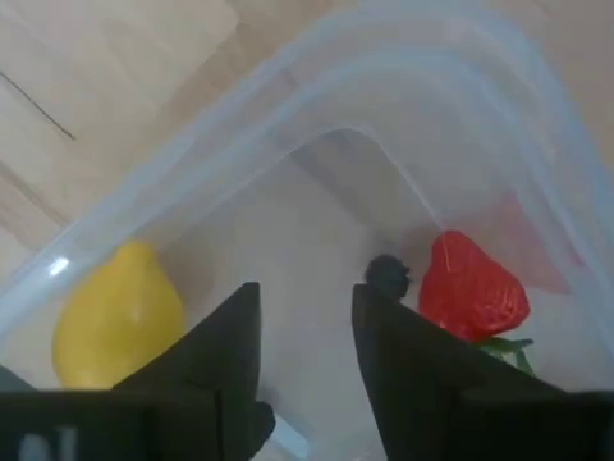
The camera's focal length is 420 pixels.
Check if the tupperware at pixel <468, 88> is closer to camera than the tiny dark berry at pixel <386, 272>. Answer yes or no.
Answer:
yes
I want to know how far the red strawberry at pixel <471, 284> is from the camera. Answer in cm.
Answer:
about 12.6cm
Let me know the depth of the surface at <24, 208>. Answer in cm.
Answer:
about 14.4cm
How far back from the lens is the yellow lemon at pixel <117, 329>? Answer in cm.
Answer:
about 12.7cm
